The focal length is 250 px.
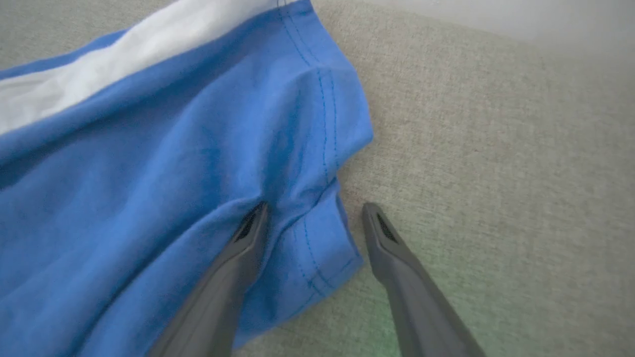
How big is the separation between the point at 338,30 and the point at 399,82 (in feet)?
0.18

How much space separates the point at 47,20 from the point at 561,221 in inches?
14.19

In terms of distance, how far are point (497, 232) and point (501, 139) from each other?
0.167 ft

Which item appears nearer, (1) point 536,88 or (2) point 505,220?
(2) point 505,220

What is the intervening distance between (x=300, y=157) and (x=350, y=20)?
115 mm

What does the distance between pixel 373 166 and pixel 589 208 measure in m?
0.11

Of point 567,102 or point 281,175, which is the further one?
point 567,102

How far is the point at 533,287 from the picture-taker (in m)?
0.10

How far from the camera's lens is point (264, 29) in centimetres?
13.2

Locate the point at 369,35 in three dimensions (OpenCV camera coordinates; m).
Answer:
(0.035, -0.091, 0.156)

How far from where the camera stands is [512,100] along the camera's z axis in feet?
0.45

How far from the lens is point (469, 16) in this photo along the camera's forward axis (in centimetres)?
22.4

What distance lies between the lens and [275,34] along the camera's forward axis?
0.430 ft

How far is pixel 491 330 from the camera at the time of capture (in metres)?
0.10

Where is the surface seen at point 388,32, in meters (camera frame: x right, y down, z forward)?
(0.048, -0.095, 0.157)

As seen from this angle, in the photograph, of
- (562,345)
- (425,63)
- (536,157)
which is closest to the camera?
(562,345)

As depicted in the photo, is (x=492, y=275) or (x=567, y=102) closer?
(x=492, y=275)

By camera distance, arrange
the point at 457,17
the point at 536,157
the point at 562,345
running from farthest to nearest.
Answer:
the point at 457,17
the point at 536,157
the point at 562,345

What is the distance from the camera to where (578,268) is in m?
0.10

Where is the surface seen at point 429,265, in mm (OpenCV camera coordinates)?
(49, 37, 104)

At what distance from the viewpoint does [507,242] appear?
0.11 meters

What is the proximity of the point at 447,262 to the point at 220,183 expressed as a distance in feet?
0.34

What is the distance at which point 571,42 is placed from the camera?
21.1 cm
